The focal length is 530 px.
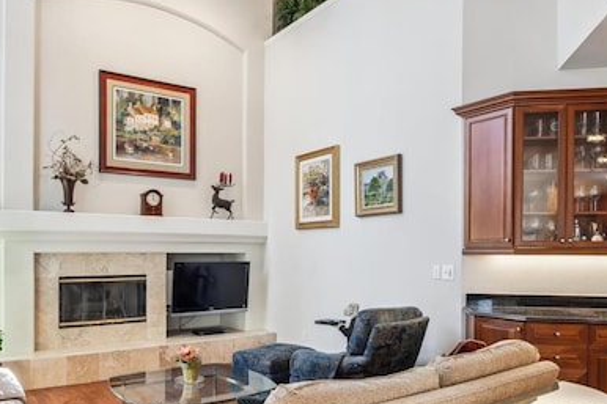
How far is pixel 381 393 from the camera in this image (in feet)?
6.57

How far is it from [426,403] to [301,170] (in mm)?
4439

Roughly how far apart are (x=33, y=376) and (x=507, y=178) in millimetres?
4628

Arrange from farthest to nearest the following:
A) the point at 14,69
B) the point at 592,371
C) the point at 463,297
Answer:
the point at 14,69 → the point at 463,297 → the point at 592,371

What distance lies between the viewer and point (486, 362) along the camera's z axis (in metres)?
2.38

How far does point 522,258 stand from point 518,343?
178 cm

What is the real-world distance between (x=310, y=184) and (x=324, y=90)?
3.42 feet

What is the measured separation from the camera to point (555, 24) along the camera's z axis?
4337mm

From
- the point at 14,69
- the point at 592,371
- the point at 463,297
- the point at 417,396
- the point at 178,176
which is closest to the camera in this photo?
the point at 417,396

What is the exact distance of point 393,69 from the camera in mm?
5128

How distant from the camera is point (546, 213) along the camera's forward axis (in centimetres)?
410

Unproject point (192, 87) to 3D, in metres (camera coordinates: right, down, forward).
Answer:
(-1.34, -1.38, 6.60)

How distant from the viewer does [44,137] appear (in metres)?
5.61

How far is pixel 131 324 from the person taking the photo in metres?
5.86

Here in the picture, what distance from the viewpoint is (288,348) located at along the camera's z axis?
4661mm

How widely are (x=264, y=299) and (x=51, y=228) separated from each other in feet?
8.72

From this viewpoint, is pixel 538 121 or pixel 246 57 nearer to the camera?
pixel 538 121

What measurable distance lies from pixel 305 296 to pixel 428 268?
1.87m

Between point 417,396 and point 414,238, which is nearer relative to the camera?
point 417,396

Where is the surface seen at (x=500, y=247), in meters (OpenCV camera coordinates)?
(1.51, 0.36, 4.08)

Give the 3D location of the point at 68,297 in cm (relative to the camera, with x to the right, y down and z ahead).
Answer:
(-248, 102, 557)

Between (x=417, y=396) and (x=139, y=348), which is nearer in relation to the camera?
(x=417, y=396)

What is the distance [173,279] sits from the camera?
20.0 ft
